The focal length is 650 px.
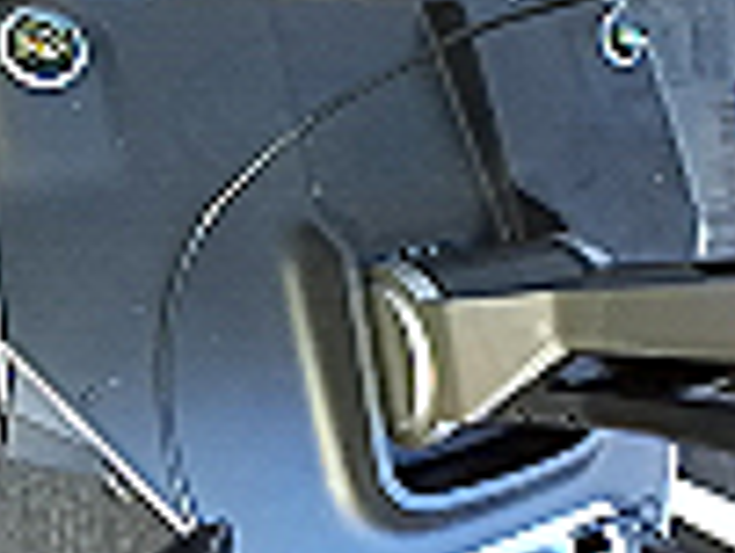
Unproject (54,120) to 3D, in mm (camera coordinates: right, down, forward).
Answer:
(-206, -103, 413)

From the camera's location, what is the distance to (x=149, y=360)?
41.4 centimetres

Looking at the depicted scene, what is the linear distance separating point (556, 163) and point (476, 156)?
0.07 meters

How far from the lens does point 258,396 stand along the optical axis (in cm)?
44.0

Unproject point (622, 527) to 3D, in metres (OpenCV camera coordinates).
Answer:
(0.213, 0.211, 0.565)

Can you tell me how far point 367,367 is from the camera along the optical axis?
44.2cm

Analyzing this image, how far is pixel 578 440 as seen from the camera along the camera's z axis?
21.02 inches

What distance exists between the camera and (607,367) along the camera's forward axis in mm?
369

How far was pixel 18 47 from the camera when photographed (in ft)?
1.31

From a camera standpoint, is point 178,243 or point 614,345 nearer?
point 614,345

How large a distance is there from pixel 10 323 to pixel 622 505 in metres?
0.50

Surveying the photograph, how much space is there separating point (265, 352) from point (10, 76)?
0.25 meters

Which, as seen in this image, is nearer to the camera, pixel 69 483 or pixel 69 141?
pixel 69 141

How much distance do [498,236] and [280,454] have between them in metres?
0.28

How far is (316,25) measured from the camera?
1.900 feet

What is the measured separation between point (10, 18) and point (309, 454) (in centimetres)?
34.9

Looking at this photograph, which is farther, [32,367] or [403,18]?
[403,18]

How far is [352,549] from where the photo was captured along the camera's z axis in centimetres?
44.9

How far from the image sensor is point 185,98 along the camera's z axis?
1.513 feet

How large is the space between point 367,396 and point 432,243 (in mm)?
170

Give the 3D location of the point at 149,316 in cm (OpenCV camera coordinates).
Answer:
(-14.4, 2.6, 41.9)

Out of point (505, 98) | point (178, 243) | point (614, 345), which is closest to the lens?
point (614, 345)

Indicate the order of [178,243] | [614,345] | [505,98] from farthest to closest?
[505,98] > [178,243] > [614,345]
